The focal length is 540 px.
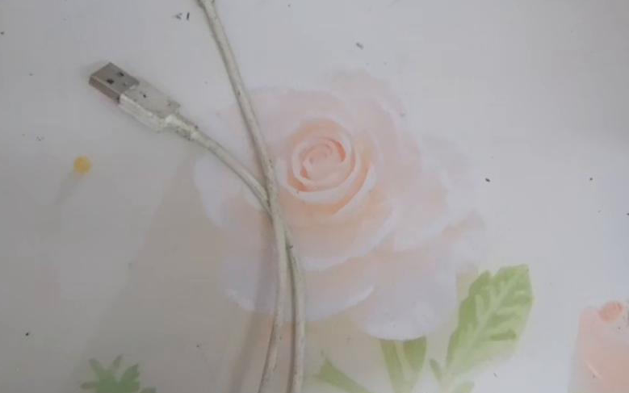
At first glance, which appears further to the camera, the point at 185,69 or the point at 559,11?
the point at 559,11

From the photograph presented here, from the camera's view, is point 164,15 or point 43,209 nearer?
point 43,209

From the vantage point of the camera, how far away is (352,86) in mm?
247

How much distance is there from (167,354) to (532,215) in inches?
6.41

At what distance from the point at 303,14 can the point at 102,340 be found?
151 millimetres

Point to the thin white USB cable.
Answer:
(288,269)

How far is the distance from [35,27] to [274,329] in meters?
0.143

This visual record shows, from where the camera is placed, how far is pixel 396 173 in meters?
0.237

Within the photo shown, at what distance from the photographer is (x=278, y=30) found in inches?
9.89

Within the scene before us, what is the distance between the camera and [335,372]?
20.7cm

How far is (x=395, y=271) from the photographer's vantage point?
0.729ft

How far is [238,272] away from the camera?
215mm

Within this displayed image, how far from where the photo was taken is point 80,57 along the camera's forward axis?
0.236 m

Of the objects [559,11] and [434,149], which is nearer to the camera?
[434,149]

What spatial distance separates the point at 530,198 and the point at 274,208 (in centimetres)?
11.7

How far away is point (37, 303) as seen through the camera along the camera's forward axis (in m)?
0.205

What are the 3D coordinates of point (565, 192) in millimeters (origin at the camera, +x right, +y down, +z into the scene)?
(120, -2, 244)

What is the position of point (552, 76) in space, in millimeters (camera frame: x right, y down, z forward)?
(120, -56, 264)
